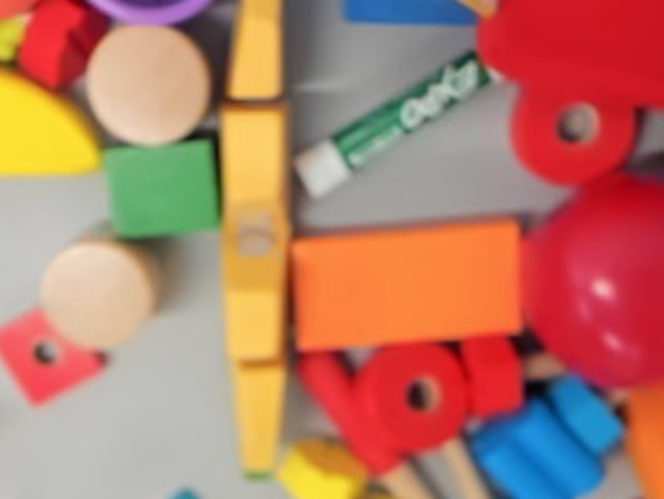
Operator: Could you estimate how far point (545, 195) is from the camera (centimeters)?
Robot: Depth: 45 centimeters.
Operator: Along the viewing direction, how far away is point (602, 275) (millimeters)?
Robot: Roughly 387 millimeters.
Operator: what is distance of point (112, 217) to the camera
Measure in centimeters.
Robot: 42 centimeters.
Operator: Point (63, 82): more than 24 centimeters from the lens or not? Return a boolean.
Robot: True
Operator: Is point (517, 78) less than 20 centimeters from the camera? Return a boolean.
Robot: False
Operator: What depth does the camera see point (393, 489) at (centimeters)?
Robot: 45 centimeters or so.
